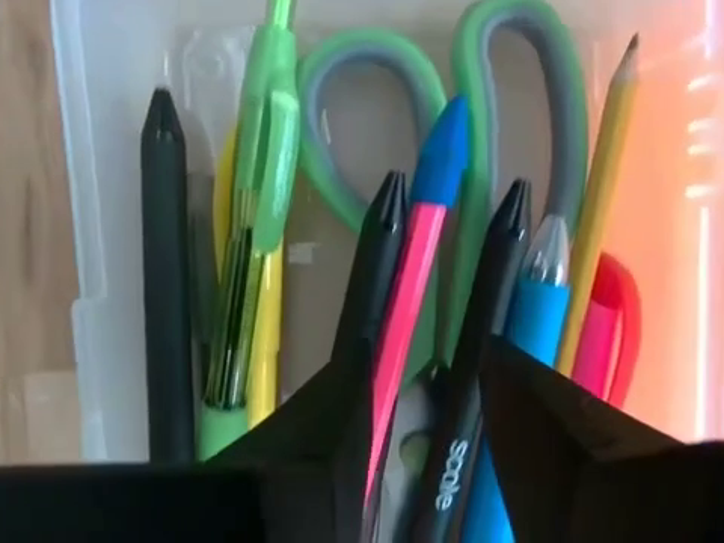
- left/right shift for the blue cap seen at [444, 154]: 0.5 centimeters right
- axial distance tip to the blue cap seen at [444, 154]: 1.7 centimeters
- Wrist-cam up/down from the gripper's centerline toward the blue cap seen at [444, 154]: Up
